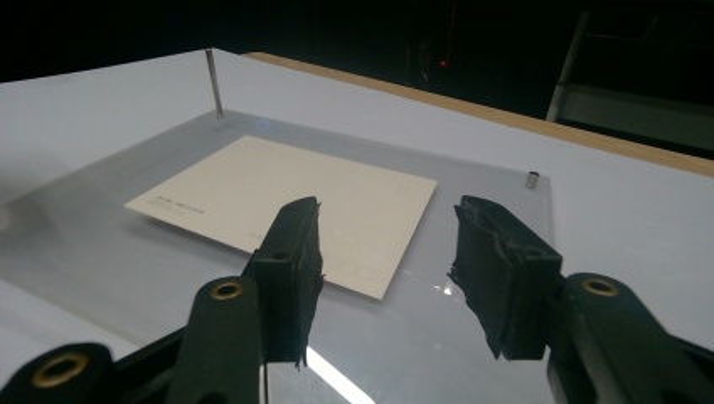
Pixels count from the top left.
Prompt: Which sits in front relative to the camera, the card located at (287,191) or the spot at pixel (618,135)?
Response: card located at (287,191)

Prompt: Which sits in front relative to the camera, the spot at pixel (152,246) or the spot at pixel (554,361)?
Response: spot at pixel (554,361)

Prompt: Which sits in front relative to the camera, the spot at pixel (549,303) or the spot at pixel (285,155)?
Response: spot at pixel (549,303)

